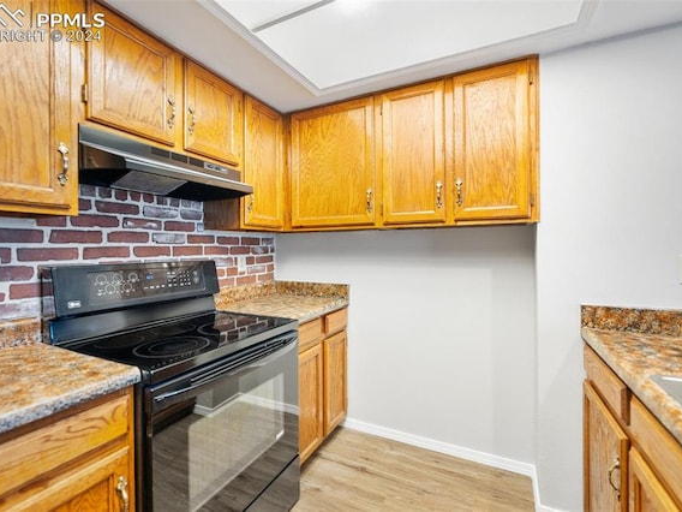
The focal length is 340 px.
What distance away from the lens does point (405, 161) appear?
198 centimetres

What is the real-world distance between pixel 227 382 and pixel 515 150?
5.51 ft

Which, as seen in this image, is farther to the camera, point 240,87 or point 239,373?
point 240,87

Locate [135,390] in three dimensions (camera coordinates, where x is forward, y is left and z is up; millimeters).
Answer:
(1026, 616, -400)

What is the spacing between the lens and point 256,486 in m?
1.45

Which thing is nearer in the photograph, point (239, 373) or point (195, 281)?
point (239, 373)

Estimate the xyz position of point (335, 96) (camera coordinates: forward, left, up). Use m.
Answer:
(2.12, 0.03, 0.98)

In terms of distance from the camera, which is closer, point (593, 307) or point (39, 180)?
point (39, 180)

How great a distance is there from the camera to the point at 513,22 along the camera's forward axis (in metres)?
1.49

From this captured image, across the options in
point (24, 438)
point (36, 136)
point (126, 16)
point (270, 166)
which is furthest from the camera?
point (270, 166)

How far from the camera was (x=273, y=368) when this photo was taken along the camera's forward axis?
1553mm

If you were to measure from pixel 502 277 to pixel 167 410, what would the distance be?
5.93ft

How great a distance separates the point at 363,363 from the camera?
243cm

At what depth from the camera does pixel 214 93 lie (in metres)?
1.79

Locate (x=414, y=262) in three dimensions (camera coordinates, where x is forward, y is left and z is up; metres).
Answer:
(2.26, -0.48, -0.04)

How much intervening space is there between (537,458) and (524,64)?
194 cm

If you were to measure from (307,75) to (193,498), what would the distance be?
198 centimetres

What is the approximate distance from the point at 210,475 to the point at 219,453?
70 mm

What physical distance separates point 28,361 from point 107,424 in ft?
1.28

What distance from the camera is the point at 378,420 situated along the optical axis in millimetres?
2377

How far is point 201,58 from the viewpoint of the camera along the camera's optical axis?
1662 mm

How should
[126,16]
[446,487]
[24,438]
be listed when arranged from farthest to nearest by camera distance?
[446,487] > [126,16] > [24,438]

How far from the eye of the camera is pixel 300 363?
6.12 ft
